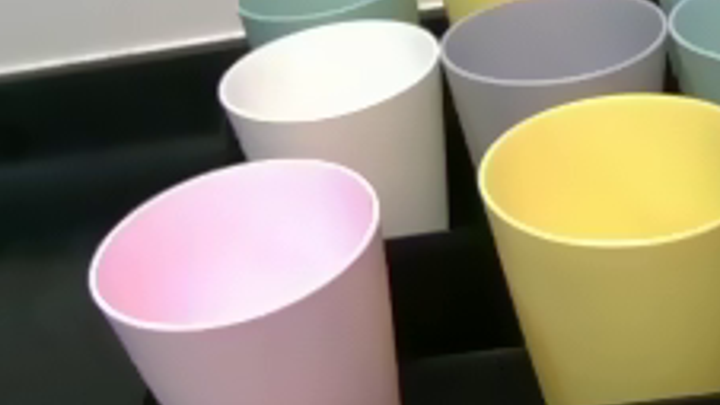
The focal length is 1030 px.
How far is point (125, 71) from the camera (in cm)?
54.6
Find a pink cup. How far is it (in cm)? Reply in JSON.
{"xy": [234, 269], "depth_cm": 31.3}
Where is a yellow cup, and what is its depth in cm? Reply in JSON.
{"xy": [626, 180], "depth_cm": 32.2}
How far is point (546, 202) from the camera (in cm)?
31.6
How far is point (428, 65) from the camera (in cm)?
36.6
